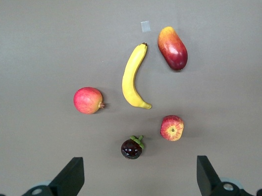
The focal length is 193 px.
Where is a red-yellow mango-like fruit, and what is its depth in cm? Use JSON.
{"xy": [172, 47], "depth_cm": 50.0}
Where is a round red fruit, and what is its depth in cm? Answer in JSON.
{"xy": [88, 100], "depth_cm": 52.1}
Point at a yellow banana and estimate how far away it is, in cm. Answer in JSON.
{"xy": [133, 77], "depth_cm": 54.4}
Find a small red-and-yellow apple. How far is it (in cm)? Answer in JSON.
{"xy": [172, 128], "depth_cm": 51.8}
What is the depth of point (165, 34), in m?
0.508
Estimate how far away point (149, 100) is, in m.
0.576
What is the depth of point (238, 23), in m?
0.535
